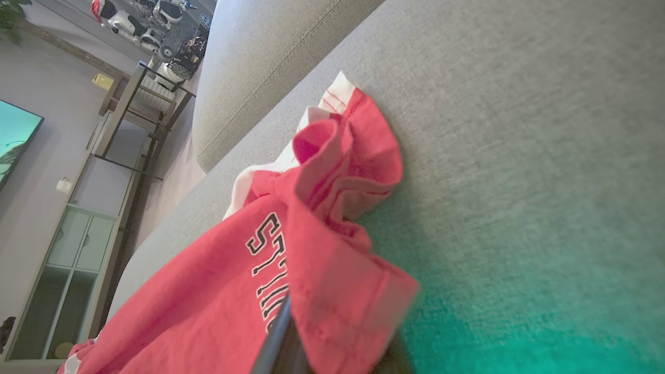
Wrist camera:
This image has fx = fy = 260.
Q: Which is closest to the camera between the surface at [56, 165] and the surface at [155, 324]?
A: the surface at [155, 324]
Q: Looking at this photo, what's the depth of the surface at [481, 128]? (in inches)
A: 3.5 inches
Q: Distance of the surface at [254, 248] from the lens? (in inches)
A: 4.8 inches
Q: how far is the surface at [135, 323] from the surface at [254, 248] in real life
(in inches)
A: 3.2 inches
